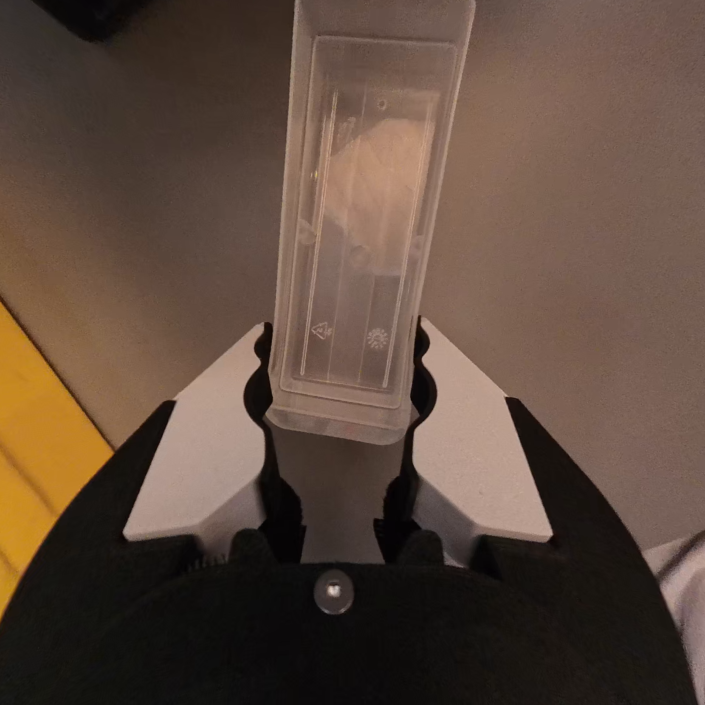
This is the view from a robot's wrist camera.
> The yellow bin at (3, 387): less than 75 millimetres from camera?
No.
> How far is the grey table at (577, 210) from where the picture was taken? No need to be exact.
Around 16 centimetres.
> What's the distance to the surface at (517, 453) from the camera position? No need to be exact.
Around 8 centimetres.
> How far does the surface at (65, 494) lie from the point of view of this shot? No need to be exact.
Around 17 centimetres.
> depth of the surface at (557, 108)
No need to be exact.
Around 15 centimetres.
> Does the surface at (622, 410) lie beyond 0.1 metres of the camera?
Yes.
